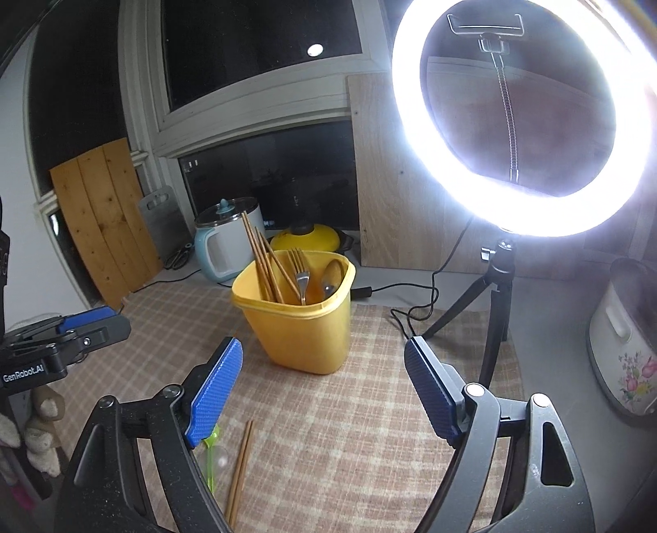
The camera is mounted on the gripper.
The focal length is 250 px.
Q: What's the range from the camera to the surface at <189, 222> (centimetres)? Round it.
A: Approx. 78 cm.
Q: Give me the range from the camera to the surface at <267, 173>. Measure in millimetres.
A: Approx. 634 mm.
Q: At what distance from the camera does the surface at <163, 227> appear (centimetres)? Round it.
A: Approx. 69 cm.
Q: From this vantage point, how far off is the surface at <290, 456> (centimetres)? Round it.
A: Approx. 24 cm.
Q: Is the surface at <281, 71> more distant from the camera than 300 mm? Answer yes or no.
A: Yes.
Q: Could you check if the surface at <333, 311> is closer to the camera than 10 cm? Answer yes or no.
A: No.
